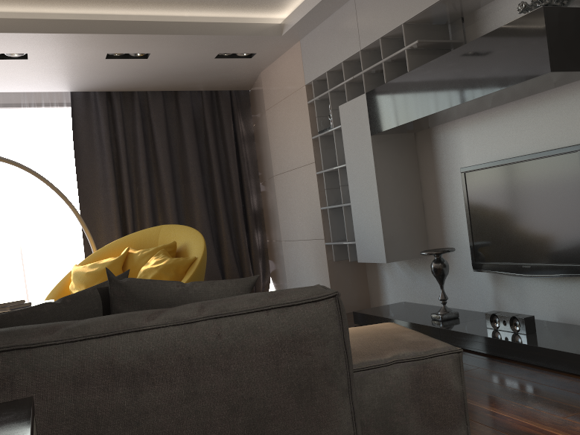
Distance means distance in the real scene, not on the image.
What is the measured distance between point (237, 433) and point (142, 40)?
4.38 m

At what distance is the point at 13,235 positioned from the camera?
7.22 metres

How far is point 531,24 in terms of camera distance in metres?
3.14

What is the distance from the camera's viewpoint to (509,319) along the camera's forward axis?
3637 millimetres

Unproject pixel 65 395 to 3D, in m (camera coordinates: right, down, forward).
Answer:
(-0.56, 0.45, 1.70)

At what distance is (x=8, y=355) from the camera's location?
1.71m

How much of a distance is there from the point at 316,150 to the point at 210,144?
218 centimetres

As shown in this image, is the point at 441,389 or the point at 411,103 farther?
the point at 411,103

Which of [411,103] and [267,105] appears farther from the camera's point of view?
[267,105]

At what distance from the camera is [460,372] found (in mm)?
2235

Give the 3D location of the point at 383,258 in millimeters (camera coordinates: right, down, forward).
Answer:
(706, 311, 4884)

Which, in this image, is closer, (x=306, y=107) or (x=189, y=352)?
(x=189, y=352)

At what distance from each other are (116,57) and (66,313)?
4.36 meters

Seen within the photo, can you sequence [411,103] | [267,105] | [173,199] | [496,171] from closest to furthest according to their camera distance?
[496,171] → [411,103] → [267,105] → [173,199]

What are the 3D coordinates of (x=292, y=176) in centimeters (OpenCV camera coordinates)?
(3, -41, 650)

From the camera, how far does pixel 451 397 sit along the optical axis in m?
2.21

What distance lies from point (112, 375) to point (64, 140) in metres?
6.25

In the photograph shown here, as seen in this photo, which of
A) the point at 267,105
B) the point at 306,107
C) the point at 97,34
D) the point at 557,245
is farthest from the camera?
the point at 267,105

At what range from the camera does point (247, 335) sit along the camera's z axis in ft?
5.89

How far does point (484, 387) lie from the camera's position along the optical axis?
119 inches

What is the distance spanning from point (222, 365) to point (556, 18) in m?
2.40

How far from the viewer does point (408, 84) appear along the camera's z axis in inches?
169

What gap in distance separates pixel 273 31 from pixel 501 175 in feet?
8.83
